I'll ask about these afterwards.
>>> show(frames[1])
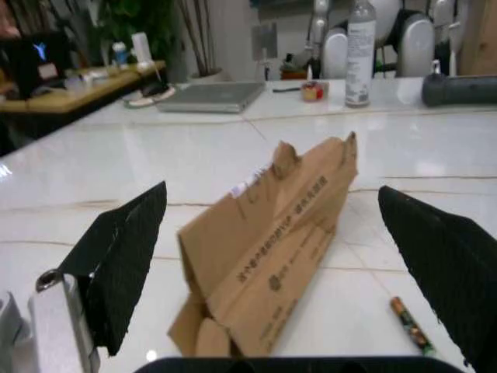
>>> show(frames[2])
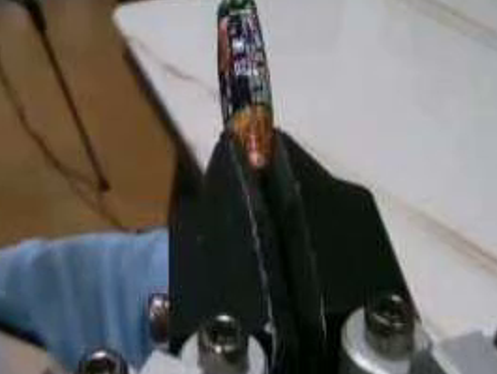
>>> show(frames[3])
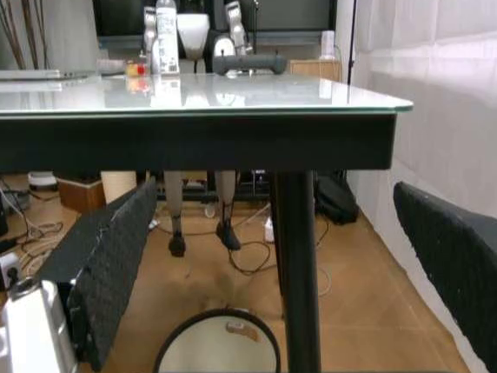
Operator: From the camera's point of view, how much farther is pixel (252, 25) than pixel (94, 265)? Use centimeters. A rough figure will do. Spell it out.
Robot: Two hundred eighteen centimetres.
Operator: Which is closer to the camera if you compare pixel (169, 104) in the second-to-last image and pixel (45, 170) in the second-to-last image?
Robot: Pixel (169, 104) in the second-to-last image.
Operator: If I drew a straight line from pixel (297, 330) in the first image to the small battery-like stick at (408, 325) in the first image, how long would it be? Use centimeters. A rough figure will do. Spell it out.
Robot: Nine centimetres.
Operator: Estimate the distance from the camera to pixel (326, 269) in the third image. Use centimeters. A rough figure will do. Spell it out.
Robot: One hundred forty-eight centimetres.
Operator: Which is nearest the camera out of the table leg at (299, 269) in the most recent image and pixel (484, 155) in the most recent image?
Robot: The table leg at (299, 269) in the most recent image.
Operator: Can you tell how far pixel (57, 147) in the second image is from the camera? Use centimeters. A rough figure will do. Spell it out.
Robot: One hundred ninety-five centimetres.
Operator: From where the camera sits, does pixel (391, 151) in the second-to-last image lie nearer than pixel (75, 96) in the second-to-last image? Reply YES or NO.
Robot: YES.
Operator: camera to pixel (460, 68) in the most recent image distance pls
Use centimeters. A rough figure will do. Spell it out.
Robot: Ninety-four centimetres.
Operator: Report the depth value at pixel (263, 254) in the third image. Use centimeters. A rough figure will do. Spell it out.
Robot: One hundred sixty-three centimetres.
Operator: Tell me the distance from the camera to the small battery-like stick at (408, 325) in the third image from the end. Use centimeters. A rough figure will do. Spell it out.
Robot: Twenty-one centimetres.
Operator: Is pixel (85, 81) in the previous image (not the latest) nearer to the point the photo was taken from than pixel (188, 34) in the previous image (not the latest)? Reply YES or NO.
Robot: NO.
